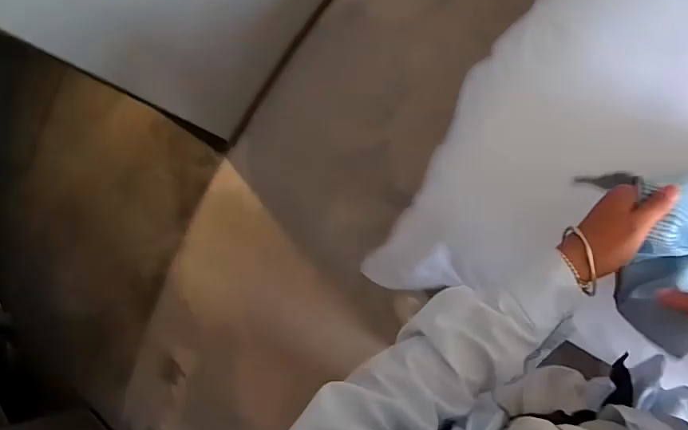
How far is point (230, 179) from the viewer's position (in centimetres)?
162.8

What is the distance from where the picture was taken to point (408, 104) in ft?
4.908

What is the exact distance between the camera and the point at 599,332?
0.779 metres

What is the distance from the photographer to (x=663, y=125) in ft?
2.301

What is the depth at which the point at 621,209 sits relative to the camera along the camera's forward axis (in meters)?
0.351

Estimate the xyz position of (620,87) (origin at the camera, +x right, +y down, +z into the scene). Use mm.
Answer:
(460, -239, 732)

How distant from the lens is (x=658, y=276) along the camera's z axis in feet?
1.199

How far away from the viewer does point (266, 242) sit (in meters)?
1.530

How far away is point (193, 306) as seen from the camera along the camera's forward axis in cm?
161.9

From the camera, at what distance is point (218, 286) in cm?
158.9
